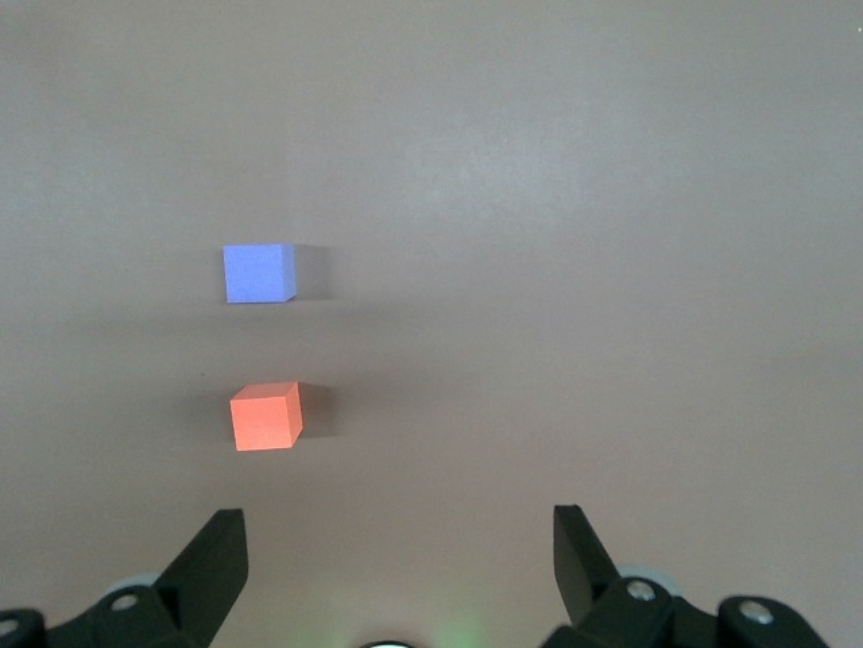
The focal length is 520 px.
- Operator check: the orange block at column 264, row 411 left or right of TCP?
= left
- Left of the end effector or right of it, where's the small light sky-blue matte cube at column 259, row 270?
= left
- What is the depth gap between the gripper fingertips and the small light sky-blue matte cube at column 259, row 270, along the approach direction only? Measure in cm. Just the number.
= 39.3
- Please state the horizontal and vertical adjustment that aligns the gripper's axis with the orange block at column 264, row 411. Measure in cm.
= 17.2 to the left; 8.1 down
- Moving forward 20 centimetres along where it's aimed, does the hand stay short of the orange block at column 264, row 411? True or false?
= true
